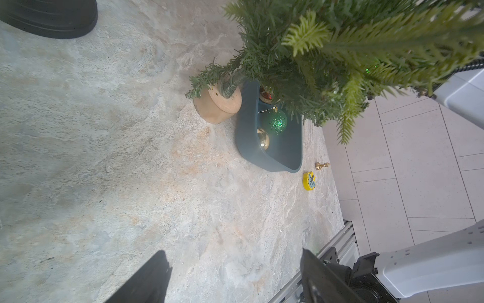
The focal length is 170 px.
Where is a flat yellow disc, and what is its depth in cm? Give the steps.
Pixel: (309, 181)
Opposite edges: (308, 172), (309, 190)
Apparent size = √((309 − 308)² + (190 − 172)²) = 18 px
True size ≈ 5.1 cm
Distance = focal length × true size / apparent size = 170 × 5.1 / 18 = 48.2 cm
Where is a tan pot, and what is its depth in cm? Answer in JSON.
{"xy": [218, 105], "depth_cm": 28.0}
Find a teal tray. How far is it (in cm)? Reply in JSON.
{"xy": [246, 136], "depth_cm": 32.3}
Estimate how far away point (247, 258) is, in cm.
31.2
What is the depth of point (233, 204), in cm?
31.7
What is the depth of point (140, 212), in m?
0.217
